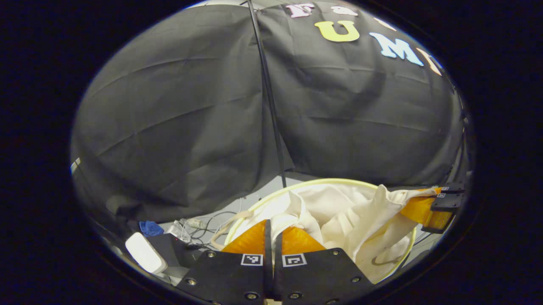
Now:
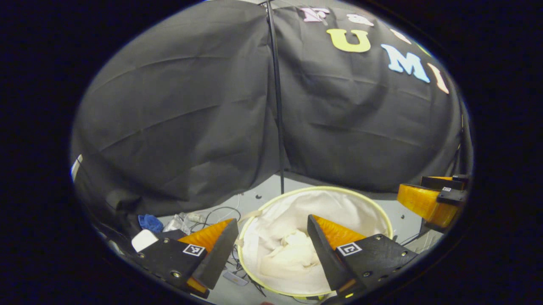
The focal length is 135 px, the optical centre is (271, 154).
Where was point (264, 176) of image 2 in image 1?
[267, 177]
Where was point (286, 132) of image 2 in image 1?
[286, 130]
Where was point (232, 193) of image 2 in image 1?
[233, 197]
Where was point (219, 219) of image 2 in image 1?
[220, 224]
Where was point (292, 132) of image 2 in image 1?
[293, 129]
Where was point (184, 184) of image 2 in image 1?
[182, 188]
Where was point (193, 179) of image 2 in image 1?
[191, 183]
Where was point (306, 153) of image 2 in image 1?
[309, 150]
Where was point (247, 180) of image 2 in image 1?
[248, 183]
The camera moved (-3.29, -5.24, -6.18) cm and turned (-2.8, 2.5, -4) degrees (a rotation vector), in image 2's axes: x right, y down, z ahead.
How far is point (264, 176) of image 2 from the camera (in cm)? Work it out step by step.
Match in image 1: (267, 177)
Lens distortion: small
Corrected for the turn = (267, 177) rotated by (2.8, -2.5, 4) degrees = (260, 170)
Parallax in y = 170 − 176 = -6 px, too small to triangulate
Estimated depth ≈ 121.8 cm
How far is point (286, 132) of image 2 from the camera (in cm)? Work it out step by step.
Match in image 1: (286, 130)
Lens distortion: small
Corrected for the turn = (286, 130) rotated by (2.8, -2.5, 4) degrees = (282, 124)
Parallax in y = 124 − 132 = -8 px, too small to triangulate
Estimated depth ≈ 105.5 cm
